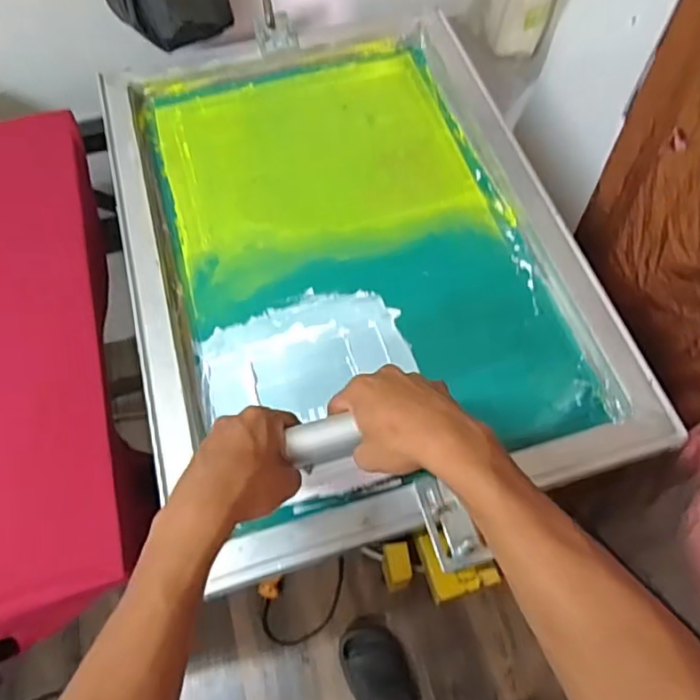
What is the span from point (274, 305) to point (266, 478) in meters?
0.287

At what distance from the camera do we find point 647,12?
2.512 ft

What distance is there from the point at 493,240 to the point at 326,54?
1.206 feet

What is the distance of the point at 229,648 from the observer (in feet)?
4.120

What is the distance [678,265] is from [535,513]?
419 mm

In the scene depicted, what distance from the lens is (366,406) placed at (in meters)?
0.415

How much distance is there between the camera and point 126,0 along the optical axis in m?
0.774

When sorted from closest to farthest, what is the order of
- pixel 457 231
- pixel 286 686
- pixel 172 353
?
pixel 172 353
pixel 457 231
pixel 286 686

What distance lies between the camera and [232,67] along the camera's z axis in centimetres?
80.0

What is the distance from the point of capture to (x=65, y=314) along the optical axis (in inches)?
25.83

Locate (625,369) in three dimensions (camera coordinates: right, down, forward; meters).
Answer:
(0.267, 0.019, 0.566)

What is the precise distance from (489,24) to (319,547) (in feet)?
2.838

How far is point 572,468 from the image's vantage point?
0.534 meters

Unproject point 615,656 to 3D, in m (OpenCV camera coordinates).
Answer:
(0.140, 0.162, 0.305)

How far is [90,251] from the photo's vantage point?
0.709 meters

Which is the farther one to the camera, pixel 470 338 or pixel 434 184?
pixel 434 184

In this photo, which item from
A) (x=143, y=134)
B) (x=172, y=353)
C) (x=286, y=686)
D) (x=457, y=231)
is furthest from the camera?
(x=286, y=686)

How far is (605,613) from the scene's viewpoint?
31.2 centimetres

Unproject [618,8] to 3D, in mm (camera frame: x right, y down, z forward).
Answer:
(369, -467, 814)

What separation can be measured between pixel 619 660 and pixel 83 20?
59.74 inches

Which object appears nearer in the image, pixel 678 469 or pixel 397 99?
pixel 678 469

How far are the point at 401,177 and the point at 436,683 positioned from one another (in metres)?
1.024
